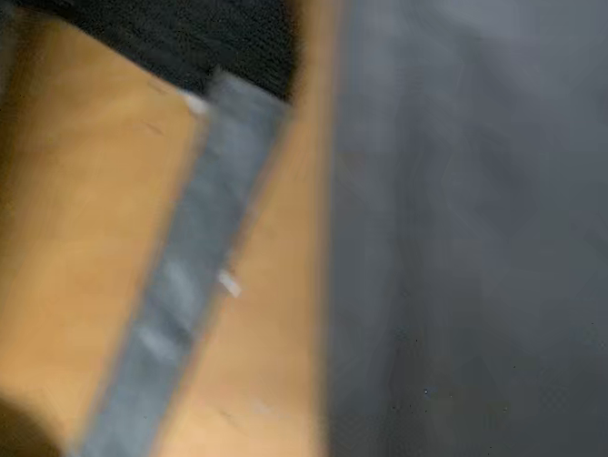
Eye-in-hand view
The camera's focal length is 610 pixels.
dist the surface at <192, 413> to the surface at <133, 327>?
Around 25 mm.
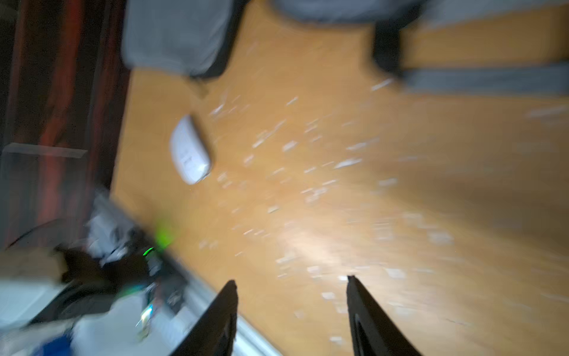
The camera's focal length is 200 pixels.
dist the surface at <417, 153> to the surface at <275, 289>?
Around 215 mm.
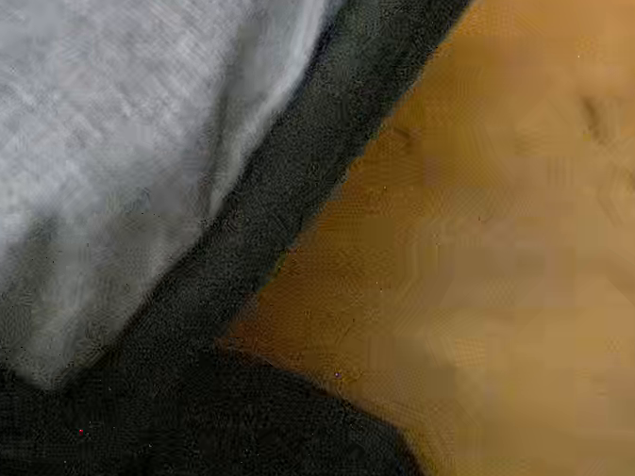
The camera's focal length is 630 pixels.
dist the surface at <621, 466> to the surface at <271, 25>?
Around 90 mm.
